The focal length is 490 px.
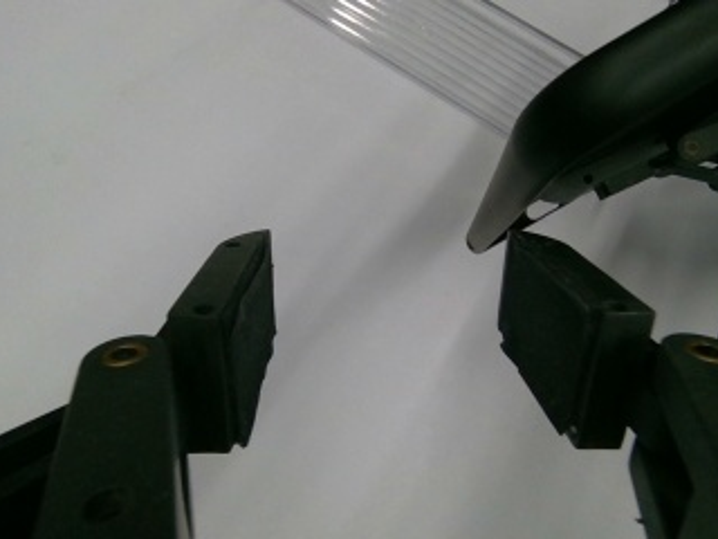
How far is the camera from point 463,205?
0.290 meters

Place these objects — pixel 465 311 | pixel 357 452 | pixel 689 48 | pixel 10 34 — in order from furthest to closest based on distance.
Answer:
pixel 10 34
pixel 465 311
pixel 357 452
pixel 689 48

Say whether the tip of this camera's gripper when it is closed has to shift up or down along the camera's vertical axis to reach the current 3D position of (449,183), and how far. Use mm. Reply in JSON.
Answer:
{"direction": "up", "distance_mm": 54}

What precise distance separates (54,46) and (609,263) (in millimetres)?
356

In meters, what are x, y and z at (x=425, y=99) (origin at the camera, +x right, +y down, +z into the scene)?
(0.043, -0.111, 0.320)

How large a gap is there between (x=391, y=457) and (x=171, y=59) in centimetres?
26.3

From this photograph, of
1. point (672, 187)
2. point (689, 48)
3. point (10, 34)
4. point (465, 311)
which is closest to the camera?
point (689, 48)

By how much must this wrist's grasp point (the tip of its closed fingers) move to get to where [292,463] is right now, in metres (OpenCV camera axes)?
(-0.039, 0.084, 0.104)

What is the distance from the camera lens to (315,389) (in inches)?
9.10

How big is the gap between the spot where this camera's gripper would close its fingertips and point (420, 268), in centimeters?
15.8

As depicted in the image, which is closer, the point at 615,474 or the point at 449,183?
the point at 615,474

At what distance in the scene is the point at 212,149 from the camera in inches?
10.90

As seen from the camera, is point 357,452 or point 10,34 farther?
point 10,34

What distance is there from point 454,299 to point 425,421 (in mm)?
67

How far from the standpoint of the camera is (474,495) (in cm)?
22.3

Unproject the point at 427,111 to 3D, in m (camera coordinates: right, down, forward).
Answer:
(0.044, -0.103, 0.317)

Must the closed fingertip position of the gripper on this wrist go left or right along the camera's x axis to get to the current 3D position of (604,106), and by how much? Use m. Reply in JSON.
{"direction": "right", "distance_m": 0.038}

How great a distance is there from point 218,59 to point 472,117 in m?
0.167

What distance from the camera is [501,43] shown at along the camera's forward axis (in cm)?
35.4

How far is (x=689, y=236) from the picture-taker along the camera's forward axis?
311 millimetres

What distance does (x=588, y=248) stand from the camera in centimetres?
29.3

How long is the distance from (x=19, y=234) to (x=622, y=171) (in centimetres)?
27.1

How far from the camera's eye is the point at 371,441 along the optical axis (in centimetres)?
22.6

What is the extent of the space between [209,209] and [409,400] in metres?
0.144

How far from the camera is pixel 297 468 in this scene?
0.707ft

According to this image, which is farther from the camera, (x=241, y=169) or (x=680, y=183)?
(x=680, y=183)

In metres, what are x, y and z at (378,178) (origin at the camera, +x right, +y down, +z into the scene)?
(0.011, -0.054, 0.288)
